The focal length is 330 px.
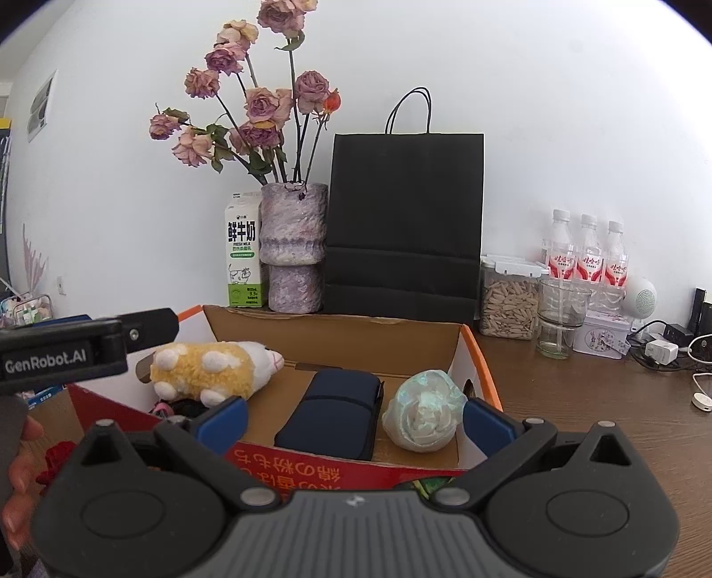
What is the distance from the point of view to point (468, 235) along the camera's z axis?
0.471 m

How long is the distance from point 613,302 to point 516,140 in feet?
1.155

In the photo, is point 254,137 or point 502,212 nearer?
point 254,137

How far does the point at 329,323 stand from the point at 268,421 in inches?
5.22

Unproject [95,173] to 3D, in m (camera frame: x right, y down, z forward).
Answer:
(-0.933, -0.529, 0.816)

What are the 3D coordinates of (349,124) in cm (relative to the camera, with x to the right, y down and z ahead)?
(-1.3, -39.0, 57.3)

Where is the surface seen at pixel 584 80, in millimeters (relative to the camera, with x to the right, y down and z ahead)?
(453, -480, 403)

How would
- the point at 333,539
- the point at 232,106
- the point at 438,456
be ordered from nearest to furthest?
the point at 333,539 → the point at 438,456 → the point at 232,106

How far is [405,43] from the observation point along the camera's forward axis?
19.15 inches

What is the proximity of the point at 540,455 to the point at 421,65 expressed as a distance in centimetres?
68.9

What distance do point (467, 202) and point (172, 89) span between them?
852 mm

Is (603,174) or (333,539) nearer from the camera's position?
(333,539)

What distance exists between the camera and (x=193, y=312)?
1.246 ft

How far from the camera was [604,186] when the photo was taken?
1.524 feet

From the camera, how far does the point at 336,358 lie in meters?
0.388

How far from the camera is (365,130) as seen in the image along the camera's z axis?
22.37 inches

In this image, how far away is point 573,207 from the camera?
500mm

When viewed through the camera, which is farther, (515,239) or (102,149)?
(102,149)

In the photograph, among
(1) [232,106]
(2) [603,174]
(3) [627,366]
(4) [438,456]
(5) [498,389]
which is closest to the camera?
(4) [438,456]

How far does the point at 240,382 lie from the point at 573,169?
64.5 centimetres

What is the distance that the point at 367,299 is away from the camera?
55.1cm

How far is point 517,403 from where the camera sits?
0.324 m

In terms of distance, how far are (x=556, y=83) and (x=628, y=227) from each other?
0.316 metres
